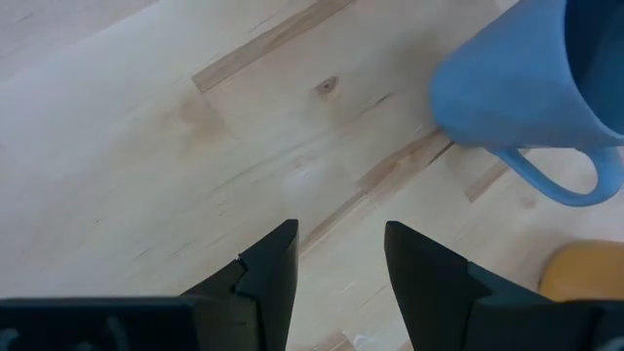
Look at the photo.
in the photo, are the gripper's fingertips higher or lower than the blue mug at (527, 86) Lower
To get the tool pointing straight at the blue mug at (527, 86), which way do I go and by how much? Right 9.3 centimeters and up 4.6 centimeters
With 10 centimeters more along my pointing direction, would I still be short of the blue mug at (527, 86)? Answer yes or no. No
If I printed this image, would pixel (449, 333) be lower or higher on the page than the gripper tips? Lower
